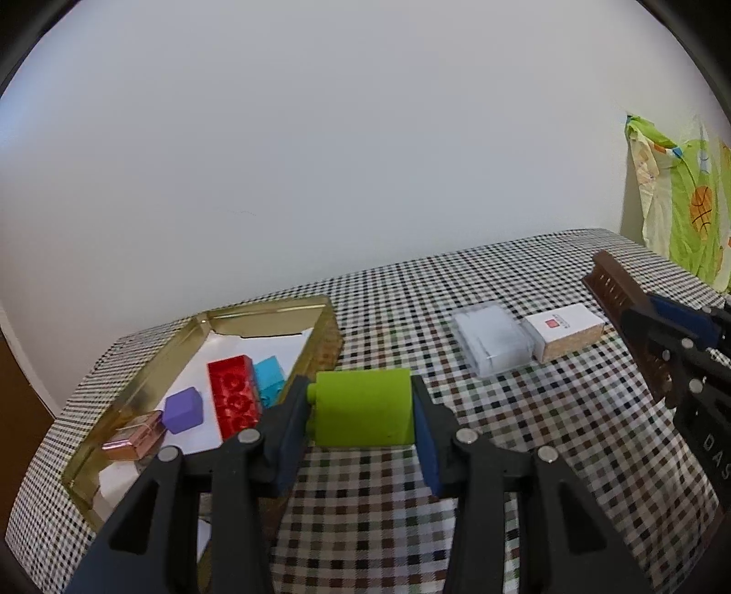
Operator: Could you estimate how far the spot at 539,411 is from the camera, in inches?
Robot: 6
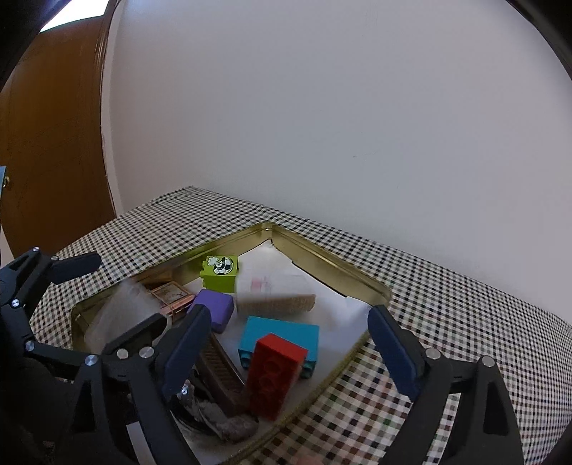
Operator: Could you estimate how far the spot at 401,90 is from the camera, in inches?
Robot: 11
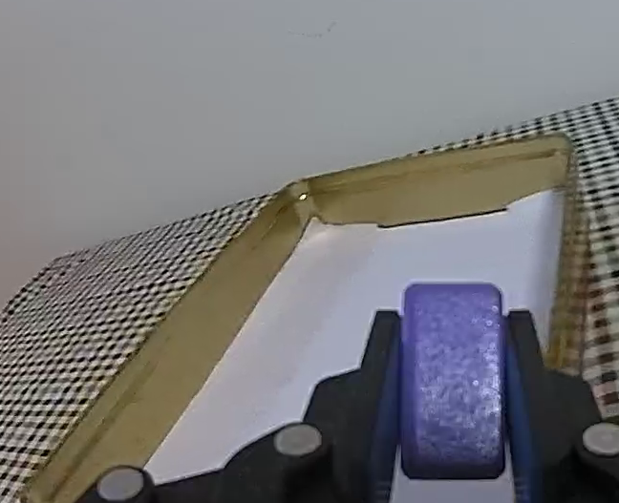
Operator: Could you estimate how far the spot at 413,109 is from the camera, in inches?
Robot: 20
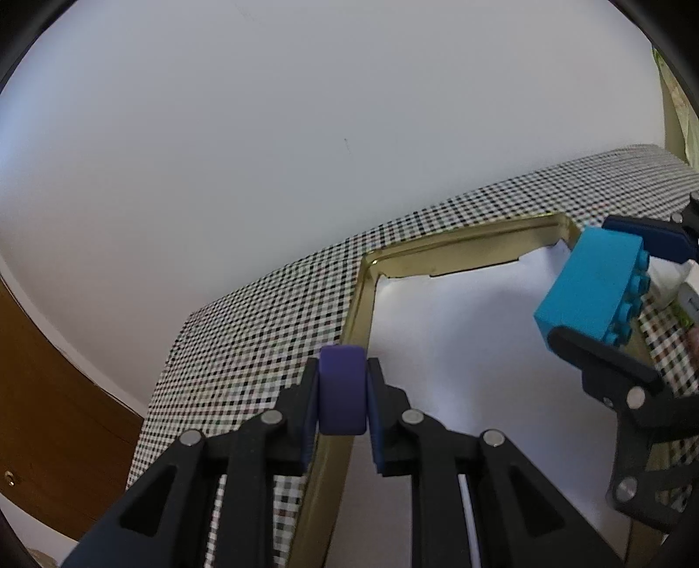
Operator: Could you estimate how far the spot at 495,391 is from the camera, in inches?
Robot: 6
